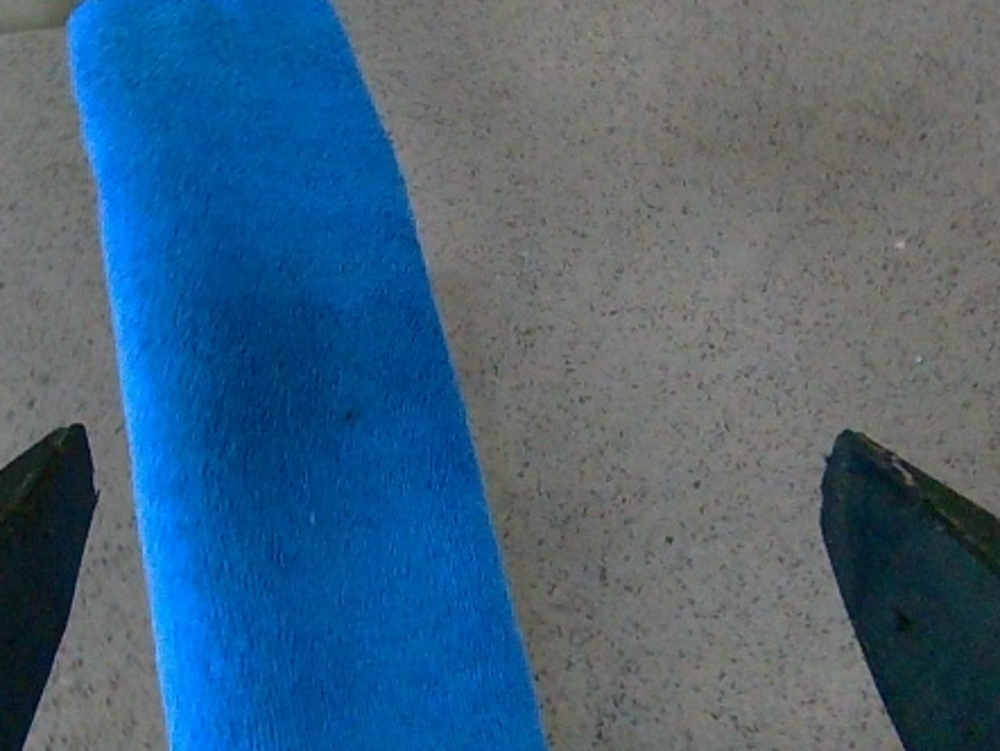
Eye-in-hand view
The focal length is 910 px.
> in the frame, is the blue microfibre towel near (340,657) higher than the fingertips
no
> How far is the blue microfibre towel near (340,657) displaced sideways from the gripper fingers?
1.5 cm to the left
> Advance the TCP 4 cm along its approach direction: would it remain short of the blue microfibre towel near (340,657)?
yes
